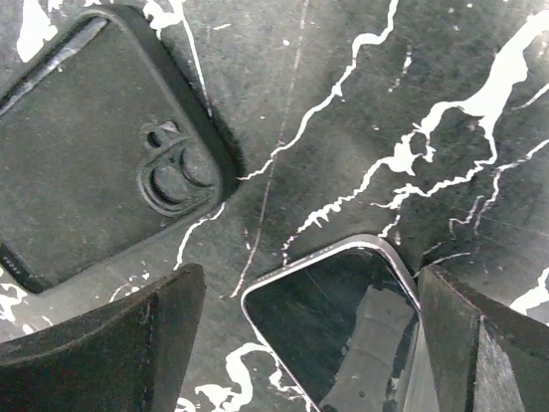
**Estimate how far from the lens the black phone case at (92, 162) is. Report lengths in metres. Return JSON.**
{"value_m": 0.175}

**Camera view: the black phone case left or right of the gripper? Return JSON.**
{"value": "left"}

